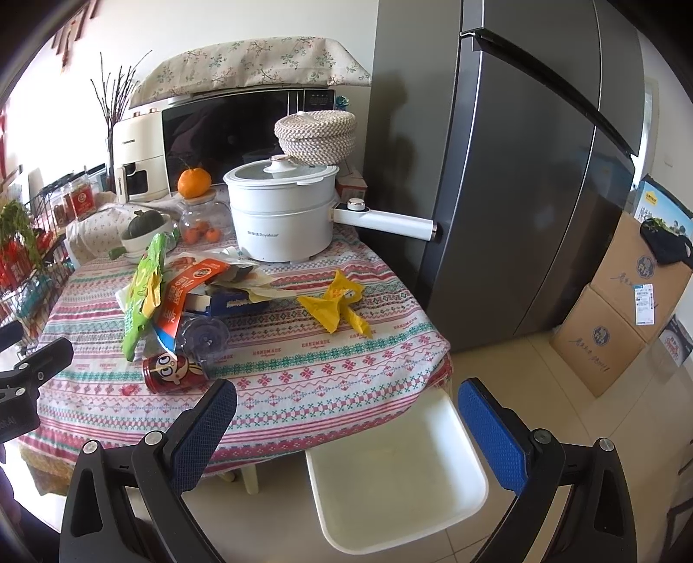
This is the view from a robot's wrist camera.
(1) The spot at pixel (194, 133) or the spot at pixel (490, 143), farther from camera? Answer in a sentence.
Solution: It's the spot at pixel (194, 133).
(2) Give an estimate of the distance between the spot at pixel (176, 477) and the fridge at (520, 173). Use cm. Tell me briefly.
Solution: approx 60.0 centimeters
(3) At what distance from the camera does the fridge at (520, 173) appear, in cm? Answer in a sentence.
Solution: Its depth is about 39.5 centimeters.
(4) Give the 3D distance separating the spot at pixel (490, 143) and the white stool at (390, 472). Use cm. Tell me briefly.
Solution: About 57.0 centimeters apart.
